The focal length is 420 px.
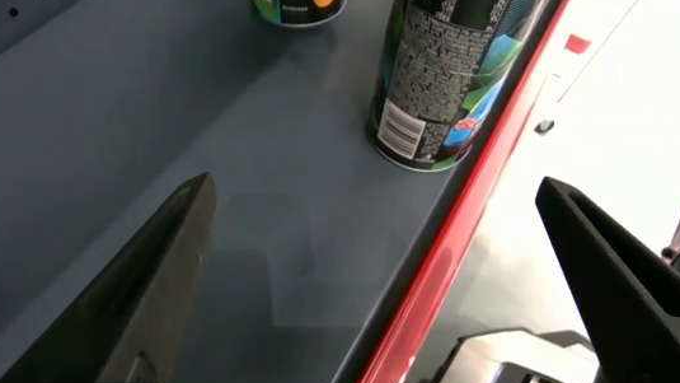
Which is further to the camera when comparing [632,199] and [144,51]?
[632,199]

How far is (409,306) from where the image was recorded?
0.703 feet

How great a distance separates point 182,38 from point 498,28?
22.0cm

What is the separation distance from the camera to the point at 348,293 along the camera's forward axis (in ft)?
0.685

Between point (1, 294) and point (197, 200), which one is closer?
point (197, 200)

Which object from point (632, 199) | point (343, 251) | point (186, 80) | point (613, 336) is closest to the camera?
point (613, 336)

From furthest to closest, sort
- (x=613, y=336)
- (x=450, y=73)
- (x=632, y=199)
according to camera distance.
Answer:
(x=632, y=199) → (x=450, y=73) → (x=613, y=336)

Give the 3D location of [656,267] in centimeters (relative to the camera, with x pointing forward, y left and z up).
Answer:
(9.1, -7.1, -1.7)

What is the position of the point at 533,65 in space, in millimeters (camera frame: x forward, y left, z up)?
(306, -142, 92)

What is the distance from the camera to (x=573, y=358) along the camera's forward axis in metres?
0.887

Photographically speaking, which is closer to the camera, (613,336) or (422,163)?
(613,336)

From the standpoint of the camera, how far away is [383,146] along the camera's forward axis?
0.818 ft

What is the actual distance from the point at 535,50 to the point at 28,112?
1.132 feet

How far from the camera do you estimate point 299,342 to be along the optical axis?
0.196 meters

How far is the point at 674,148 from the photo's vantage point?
1.331m

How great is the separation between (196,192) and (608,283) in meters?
0.104

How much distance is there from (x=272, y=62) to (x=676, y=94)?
1689 mm

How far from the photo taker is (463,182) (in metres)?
0.254

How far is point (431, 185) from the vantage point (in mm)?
244

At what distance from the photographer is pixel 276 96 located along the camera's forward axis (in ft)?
0.902

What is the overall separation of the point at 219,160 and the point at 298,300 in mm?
97

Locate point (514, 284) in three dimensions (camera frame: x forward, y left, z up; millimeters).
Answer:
(1047, -445, -238)

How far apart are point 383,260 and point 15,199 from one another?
20.3cm
